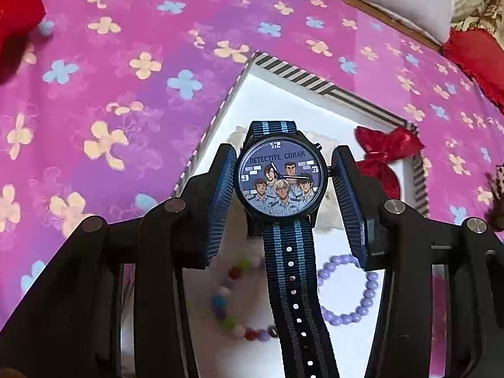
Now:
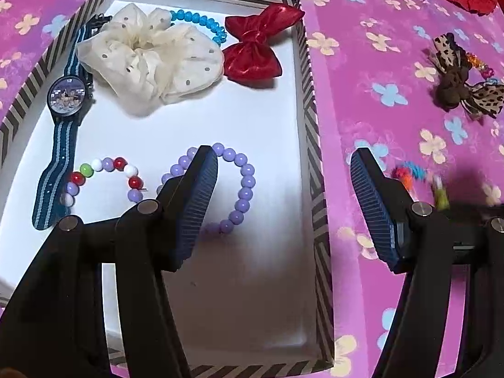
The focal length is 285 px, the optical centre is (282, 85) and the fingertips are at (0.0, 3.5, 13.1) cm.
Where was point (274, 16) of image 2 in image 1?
[399, 141]
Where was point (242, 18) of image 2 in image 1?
[370, 131]
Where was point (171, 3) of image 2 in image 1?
[307, 97]
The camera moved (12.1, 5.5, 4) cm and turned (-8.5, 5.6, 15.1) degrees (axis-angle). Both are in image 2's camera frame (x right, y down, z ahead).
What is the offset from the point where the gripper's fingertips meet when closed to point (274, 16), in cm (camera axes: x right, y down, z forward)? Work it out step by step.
Match in image 1: (399, 141)
Lens distortion: too large to triangulate
Depth by eye ≈ 28.1 cm
Right of the camera ≈ -0.8 cm
Down from the camera ≈ -7.0 cm
From the fingertips = (right, down, depth) − fingertips = (-0.8, -7.0, 28.1) − (0.0, 3.5, 13.1) = (-0.8, -10.5, 15.0) cm
Between the fingers? no
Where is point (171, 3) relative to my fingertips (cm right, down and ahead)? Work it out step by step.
Match in image 1: (307, 97)
Lens distortion: too large to triangulate
Depth by eye ≈ 29.8 cm
Right of the camera ≈ -12.7 cm
Down from the camera ≈ -9.4 cm
From the fingertips = (right, down, depth) − fingertips = (-12.7, -9.4, 29.8) − (0.0, 3.5, 13.1) = (-12.7, -12.9, 16.7) cm
Between the fingers? no
